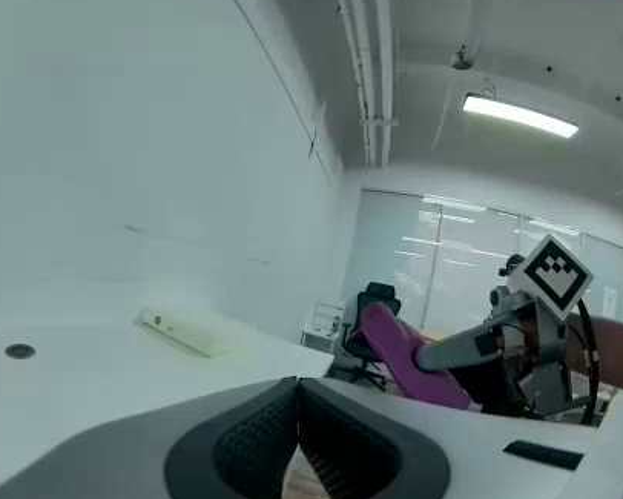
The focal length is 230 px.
1. Compute the depth of the surface at (x=456, y=419) in camera coordinates.
0.06 metres.
2. Tell me which of the surface at (x=424, y=272) and the surface at (x=177, y=86) is more distant from the lens.
The surface at (x=424, y=272).
3. So how far away from us is the surface at (x=195, y=120) in this picture?
0.77 metres.
4. What's the z-distance of the surface at (x=473, y=214) from the camera?
2.93 metres.
5. Work out how far the surface at (x=273, y=79) is from the camera's viewpoint.
1.22 metres.
6. So how far away from us is the surface at (x=424, y=292) in this picture?
2.95 metres.
7. Estimate how far the surface at (x=195, y=120) lies from the surface at (x=424, y=272) in the physical scene.
3.08 metres.
